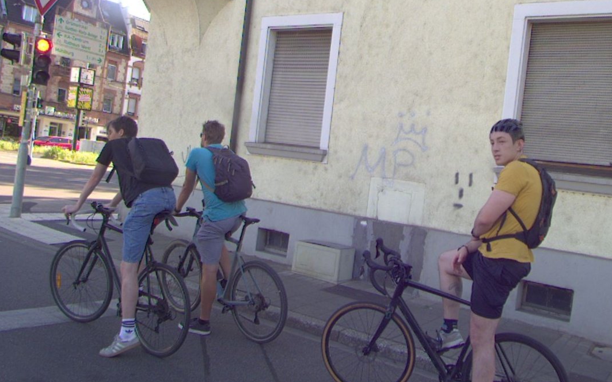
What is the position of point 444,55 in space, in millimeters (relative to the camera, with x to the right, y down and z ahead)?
(1776, -1675, 7114)

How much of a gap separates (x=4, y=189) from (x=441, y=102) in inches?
516

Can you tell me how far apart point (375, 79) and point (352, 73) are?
0.38 meters

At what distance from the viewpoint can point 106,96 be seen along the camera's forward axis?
66958 millimetres

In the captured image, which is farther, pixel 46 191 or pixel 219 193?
pixel 46 191

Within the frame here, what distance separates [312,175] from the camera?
827cm

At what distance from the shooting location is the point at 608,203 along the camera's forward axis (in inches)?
232

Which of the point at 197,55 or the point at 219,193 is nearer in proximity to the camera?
the point at 219,193

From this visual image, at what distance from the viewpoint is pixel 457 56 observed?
23.0ft

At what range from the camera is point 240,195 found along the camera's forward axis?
5044mm

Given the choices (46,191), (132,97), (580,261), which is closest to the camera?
(580,261)

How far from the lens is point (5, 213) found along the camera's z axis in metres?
11.1

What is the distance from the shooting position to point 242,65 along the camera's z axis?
29.6 ft

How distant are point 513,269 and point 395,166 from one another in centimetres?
417

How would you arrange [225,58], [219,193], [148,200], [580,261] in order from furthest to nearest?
[225,58]
[580,261]
[219,193]
[148,200]

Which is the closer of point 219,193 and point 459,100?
point 219,193

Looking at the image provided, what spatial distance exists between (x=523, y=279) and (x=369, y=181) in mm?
4512

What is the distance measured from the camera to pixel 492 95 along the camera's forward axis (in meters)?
6.73

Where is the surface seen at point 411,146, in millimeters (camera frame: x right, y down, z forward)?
(1394, -563, 7343)

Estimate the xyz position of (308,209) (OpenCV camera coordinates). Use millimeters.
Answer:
(50, 248, 8290)

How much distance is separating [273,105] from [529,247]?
6.11 metres

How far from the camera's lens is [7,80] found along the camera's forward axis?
58.3 meters

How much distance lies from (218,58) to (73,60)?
3.31 metres
